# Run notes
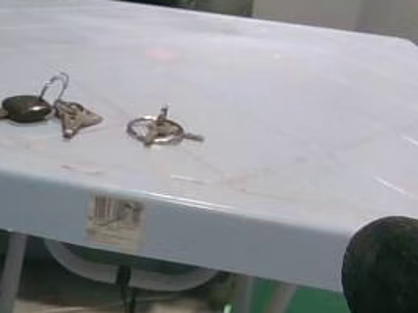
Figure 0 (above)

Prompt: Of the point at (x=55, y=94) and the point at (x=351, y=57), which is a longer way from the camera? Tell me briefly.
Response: It's the point at (x=351, y=57).

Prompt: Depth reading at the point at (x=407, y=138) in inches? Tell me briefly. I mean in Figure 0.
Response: Looks like 21.9 inches.

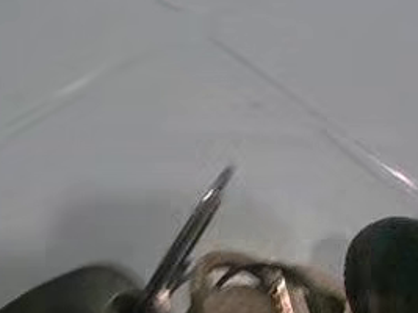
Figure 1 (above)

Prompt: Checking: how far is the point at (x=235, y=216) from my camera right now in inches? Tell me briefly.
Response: The point at (x=235, y=216) sits about 5.2 inches away.

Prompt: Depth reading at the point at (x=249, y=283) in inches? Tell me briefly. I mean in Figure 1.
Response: The depth is 4.4 inches.

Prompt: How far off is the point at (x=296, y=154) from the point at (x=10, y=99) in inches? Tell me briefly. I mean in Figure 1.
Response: roughly 2.8 inches

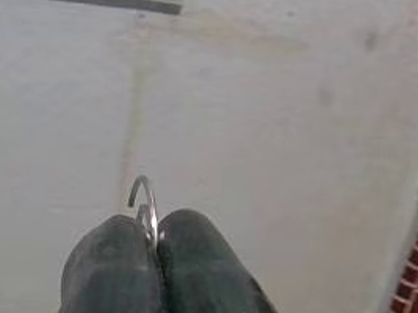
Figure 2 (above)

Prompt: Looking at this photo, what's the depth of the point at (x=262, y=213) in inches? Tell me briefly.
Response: About 27.2 inches.

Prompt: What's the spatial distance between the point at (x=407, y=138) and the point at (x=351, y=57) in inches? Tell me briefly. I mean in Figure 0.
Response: That's roughly 12.3 inches.

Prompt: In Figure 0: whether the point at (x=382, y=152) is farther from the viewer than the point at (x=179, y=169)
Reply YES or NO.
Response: YES.

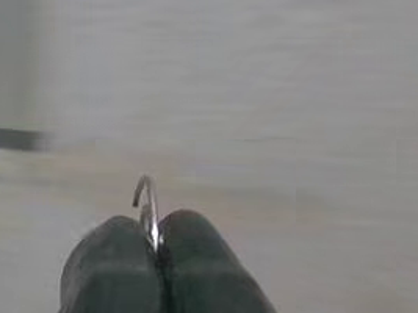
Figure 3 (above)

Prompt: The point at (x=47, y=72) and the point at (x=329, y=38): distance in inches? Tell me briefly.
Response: Just about 4.3 inches.

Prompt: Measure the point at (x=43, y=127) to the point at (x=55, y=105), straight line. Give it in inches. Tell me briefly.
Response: Roughly 0.4 inches in a straight line.

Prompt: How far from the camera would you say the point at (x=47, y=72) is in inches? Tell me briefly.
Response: Roughly 10.0 inches from the viewpoint.

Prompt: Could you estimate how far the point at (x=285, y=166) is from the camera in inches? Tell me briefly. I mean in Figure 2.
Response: It's roughly 26.7 inches from the lens.

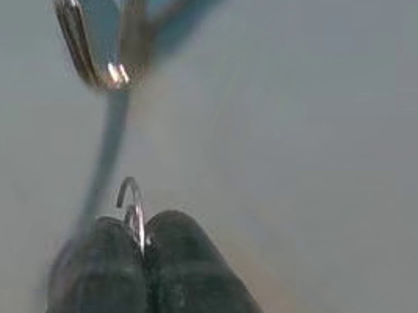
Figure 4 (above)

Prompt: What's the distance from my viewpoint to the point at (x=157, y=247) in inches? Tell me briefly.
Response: Estimated at 3.3 inches.

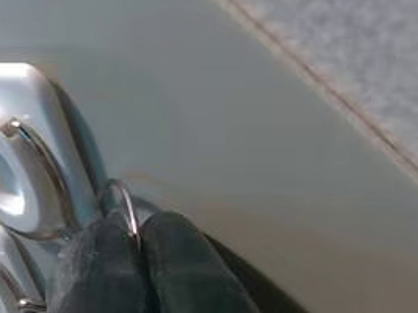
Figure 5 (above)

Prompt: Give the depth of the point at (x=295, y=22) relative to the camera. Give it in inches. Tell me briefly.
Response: Estimated at 3.1 inches.

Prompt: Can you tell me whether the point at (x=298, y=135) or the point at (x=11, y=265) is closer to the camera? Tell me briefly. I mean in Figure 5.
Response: The point at (x=298, y=135), by the look of it.

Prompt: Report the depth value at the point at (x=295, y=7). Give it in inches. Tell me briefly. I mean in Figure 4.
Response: Maybe 4.4 inches.

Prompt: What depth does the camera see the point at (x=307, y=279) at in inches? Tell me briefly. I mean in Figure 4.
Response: Somewhere near 4.3 inches.

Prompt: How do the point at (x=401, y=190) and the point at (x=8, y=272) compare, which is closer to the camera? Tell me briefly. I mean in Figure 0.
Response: That would be the point at (x=401, y=190).

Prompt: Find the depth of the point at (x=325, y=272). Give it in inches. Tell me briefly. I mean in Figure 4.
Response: It's about 4.2 inches away.

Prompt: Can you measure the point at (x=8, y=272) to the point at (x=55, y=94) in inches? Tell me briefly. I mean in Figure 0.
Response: It comes to 16.4 inches.

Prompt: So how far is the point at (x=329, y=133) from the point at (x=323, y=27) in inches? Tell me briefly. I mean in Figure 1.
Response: The distance is about 1.7 inches.

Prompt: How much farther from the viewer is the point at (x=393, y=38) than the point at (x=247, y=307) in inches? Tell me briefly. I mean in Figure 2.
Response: The gap is 22.6 inches.

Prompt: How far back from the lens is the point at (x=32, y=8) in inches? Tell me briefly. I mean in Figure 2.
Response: Looks like 24.2 inches.

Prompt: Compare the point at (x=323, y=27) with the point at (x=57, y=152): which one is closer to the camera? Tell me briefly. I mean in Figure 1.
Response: The closer one is the point at (x=57, y=152).

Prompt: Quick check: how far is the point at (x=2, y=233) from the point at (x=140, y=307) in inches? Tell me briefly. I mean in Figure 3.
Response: approx 8.9 inches

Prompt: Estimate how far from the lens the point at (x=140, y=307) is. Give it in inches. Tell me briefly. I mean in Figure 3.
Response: The camera is 2.7 inches from the point at (x=140, y=307).

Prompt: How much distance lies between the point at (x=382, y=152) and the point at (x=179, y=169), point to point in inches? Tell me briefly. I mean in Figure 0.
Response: It comes to 7.2 inches.

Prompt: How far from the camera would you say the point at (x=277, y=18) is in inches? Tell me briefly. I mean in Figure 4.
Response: Roughly 4.5 inches from the viewpoint.

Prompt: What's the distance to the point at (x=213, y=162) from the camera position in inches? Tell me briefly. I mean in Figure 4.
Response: The camera is 4.7 inches from the point at (x=213, y=162).

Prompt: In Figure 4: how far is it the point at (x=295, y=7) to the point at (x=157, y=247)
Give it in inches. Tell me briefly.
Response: Close to 2.0 inches.

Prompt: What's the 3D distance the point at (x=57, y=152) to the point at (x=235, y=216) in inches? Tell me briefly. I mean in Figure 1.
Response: Just about 1.7 inches.

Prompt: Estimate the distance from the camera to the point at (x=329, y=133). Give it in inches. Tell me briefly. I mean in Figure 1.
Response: The depth is 5.9 inches.

